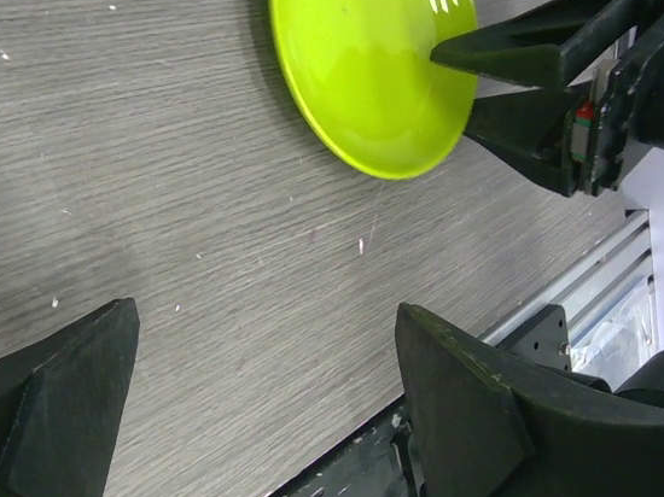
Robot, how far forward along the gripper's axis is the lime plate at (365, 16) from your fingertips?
~18.8 centimeters
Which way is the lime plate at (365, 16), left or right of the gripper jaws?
Right
